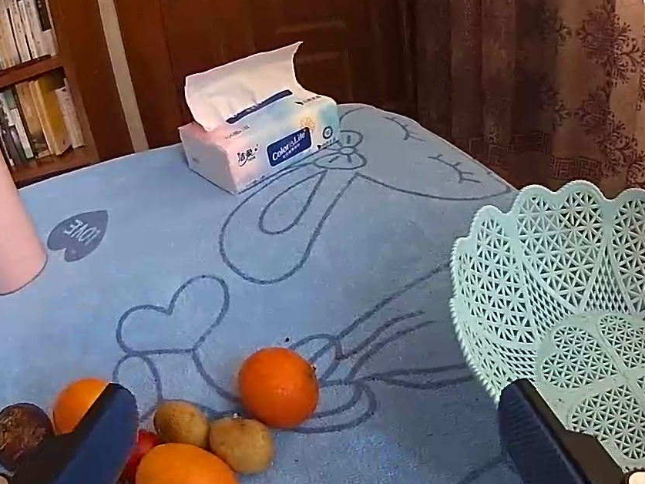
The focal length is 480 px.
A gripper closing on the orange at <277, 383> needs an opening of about 0.036 metres.
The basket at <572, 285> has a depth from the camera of 0.254 metres.
